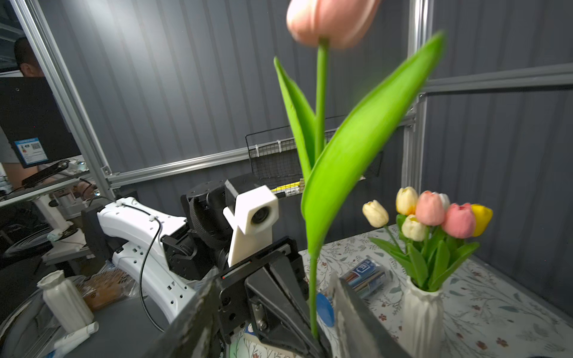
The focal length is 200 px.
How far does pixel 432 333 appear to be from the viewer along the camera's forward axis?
348 millimetres

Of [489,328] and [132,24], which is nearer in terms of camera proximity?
[489,328]

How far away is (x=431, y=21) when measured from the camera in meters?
0.57

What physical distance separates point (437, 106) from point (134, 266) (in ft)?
2.89

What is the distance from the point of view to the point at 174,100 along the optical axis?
57.6 cm

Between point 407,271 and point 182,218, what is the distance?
39.7cm

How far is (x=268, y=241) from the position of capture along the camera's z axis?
0.673 ft

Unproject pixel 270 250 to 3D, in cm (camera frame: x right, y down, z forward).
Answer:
(-0.7, 7.2, 20.8)

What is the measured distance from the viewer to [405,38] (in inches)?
24.45

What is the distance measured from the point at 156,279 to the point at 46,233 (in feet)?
3.62

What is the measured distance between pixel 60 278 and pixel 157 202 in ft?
0.95

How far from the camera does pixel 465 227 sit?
0.27 m

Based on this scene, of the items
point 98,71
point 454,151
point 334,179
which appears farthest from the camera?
point 454,151

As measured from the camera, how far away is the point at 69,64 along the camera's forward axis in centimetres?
51.3

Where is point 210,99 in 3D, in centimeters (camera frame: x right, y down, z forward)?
(-19.7, -20.9, 58.8)

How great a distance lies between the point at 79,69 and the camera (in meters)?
0.52

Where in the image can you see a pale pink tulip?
(331, 22)

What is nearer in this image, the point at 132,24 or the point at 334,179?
the point at 334,179
